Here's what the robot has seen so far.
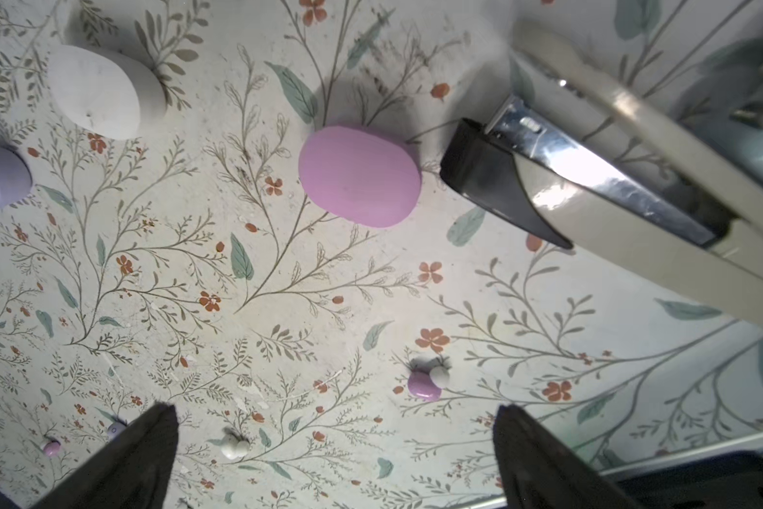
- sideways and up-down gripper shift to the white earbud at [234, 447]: 9.9 cm to the left and 21.3 cm down
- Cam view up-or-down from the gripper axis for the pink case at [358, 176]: Up
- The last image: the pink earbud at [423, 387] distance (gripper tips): 13.1 cm
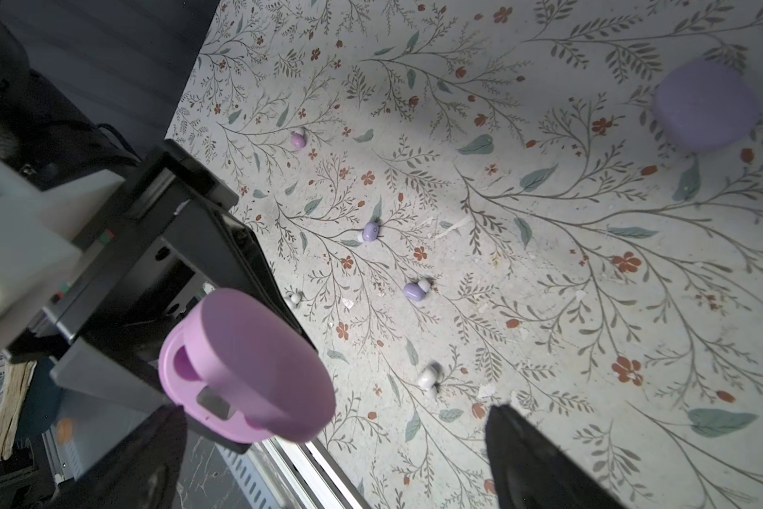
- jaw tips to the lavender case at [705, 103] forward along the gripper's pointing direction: 17.4 cm
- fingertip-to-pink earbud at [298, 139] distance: 39.0 cm
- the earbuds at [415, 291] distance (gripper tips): 24.5 cm
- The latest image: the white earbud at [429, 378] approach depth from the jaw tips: 15.8 cm
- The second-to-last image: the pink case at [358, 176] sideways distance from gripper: 0.8 cm to the right
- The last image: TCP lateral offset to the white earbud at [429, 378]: 8.3 cm to the right
